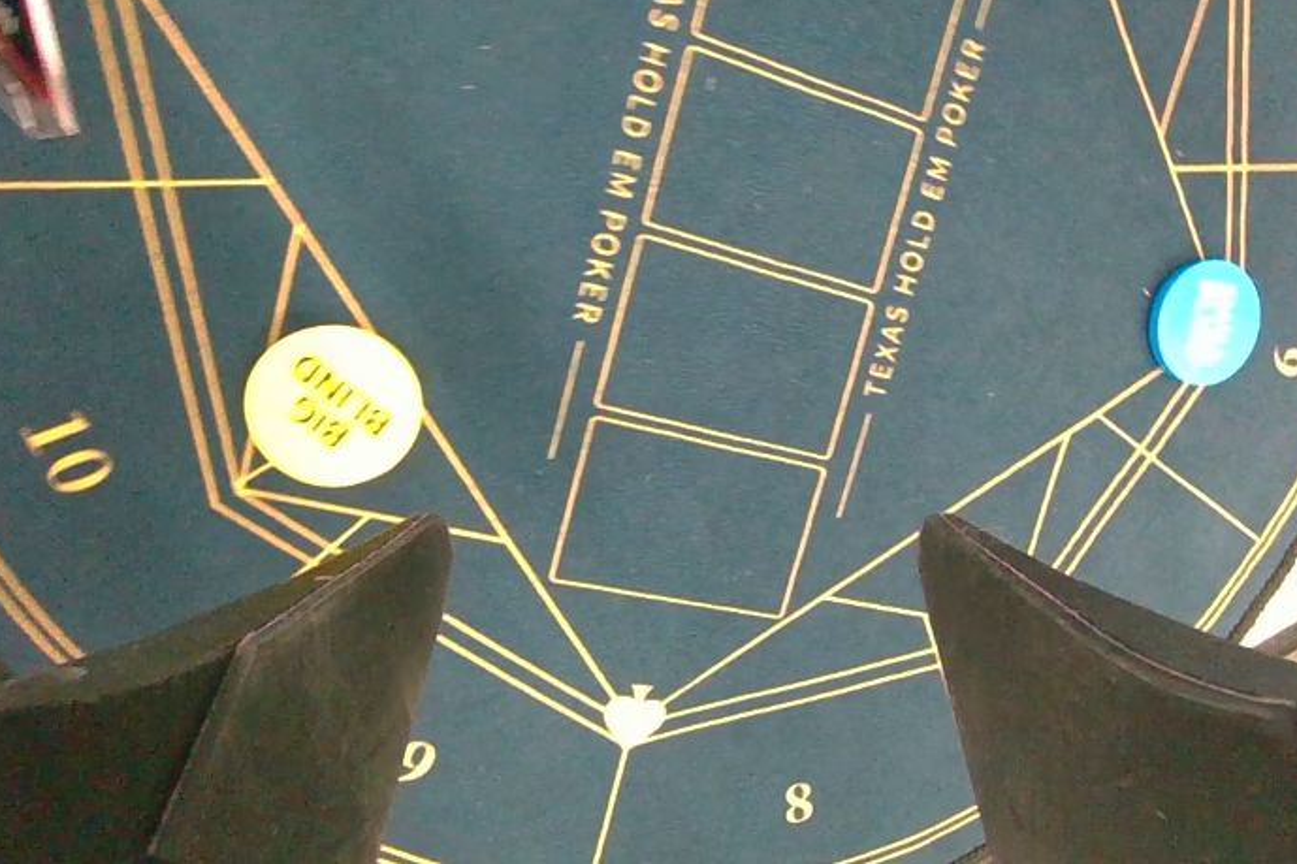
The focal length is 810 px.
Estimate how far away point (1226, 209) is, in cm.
32.5
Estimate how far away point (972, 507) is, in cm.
31.8
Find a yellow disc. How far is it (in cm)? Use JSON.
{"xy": [334, 401], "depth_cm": 25.0}
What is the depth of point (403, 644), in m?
0.125
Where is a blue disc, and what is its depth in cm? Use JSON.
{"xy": [1209, 304], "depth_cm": 32.3}
